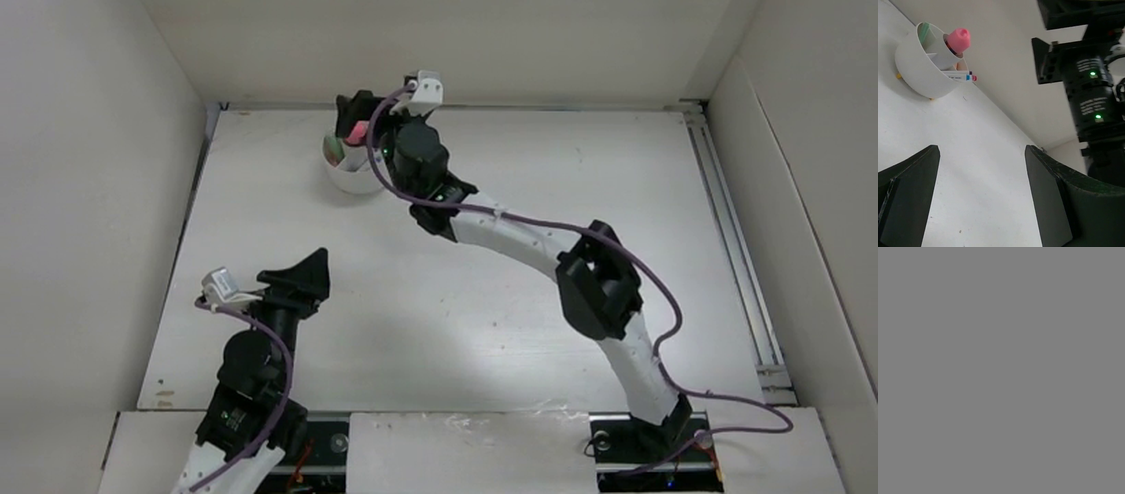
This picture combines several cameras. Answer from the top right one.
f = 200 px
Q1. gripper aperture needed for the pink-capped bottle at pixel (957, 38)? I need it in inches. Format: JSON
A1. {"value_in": 1.9}

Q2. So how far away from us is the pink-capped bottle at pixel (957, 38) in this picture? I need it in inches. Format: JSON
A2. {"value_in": 15.6}

